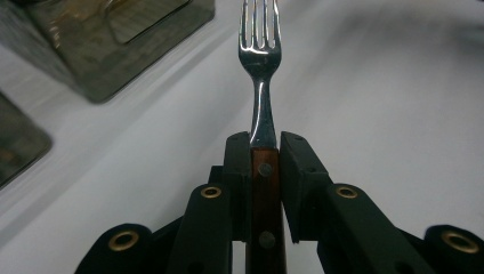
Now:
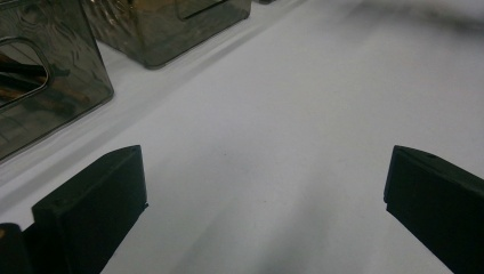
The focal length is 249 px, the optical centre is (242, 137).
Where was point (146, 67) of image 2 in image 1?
[91, 101]
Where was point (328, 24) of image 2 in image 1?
[306, 20]
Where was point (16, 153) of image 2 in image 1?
out of view
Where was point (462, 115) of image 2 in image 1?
[447, 140]
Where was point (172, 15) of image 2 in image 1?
[109, 44]
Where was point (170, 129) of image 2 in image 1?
[115, 186]
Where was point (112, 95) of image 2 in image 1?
[50, 145]
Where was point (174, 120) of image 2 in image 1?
[120, 173]
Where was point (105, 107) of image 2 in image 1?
[42, 162]
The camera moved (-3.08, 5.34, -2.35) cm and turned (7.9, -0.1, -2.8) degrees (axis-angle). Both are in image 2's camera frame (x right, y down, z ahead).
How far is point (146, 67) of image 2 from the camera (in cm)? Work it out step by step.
In image 1: (91, 101)
Lens distortion: small
With the camera's turn undone = (91, 101) rotated by (-7.9, 0.1, 2.8) degrees = (95, 128)
Parallax in y = 128 - 67 = 61 px
Pixels from centre = 128 - 137 = -9 px
Depth = (focal length * move down - pixels from centre * move ahead) / parallax = (249 * 5.34 - (-9) * (-2.35)) / 61 = (1329.66 - 21.15) / 61 = 1308.51 / 61 = 21.5 cm
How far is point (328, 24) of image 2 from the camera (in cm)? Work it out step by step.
In image 1: (306, 20)
Lens distortion: small
With the camera's turn undone = (306, 20) rotated by (-7.9, 0.1, 2.8) degrees = (308, 63)
Parallax in y = 63 - 24 = 39 px
Pixels from centre = 63 - 137 = -74 px
Depth = (focal length * move down - pixels from centre * move ahead) / parallax = (249 * 5.34 - (-74) * (-2.35)) / 39 = (1329.66 - 173.9) / 39 = 1155.76 / 39 = 29.6 cm
